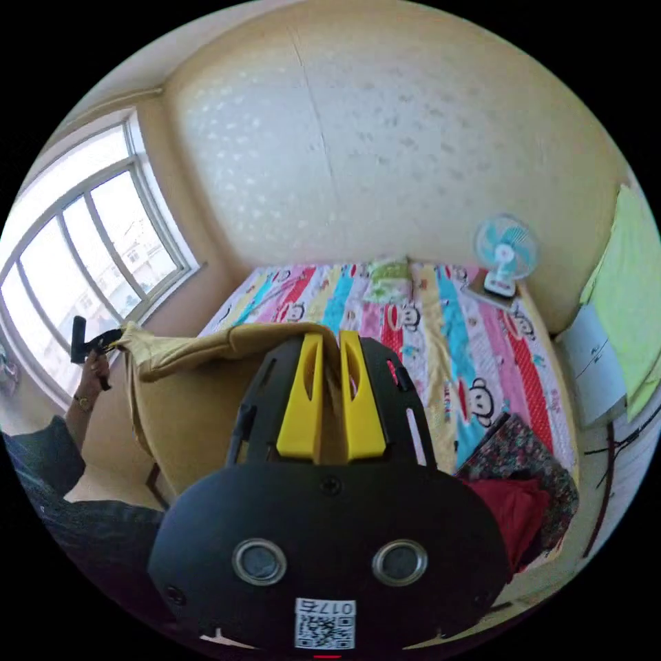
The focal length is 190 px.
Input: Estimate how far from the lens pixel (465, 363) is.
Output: About 659mm.
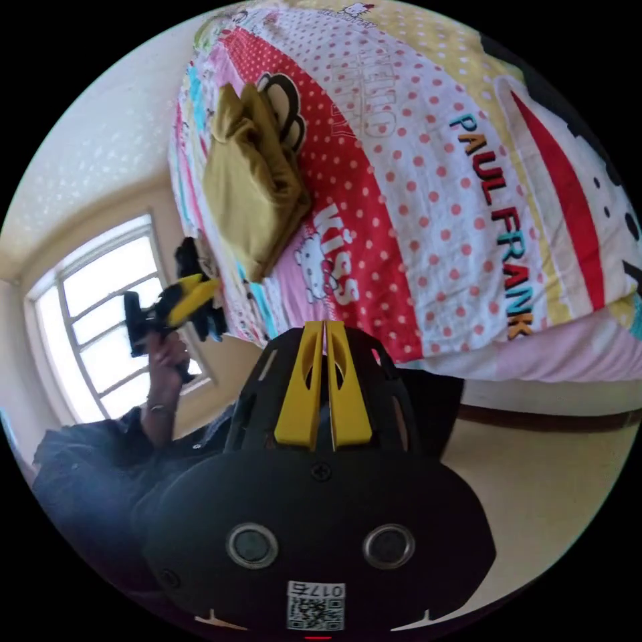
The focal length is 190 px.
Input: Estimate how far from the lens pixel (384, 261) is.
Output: About 159mm.
